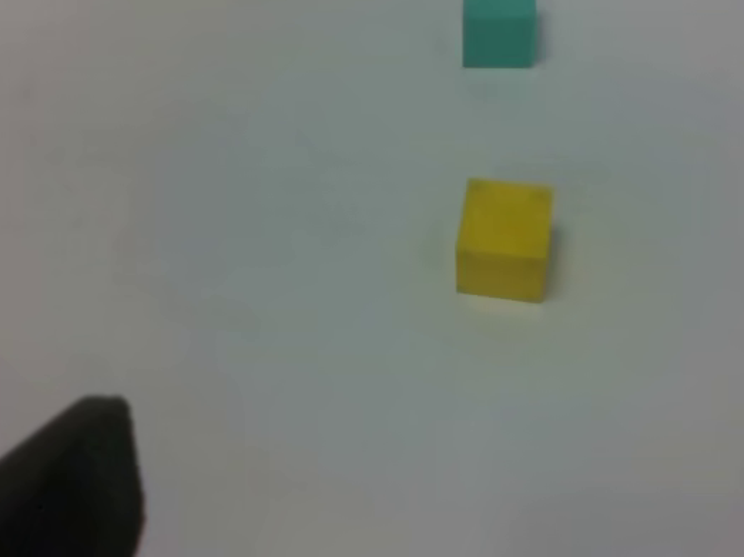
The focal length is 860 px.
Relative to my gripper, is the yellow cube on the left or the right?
right
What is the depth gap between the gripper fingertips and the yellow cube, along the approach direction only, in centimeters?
24.5
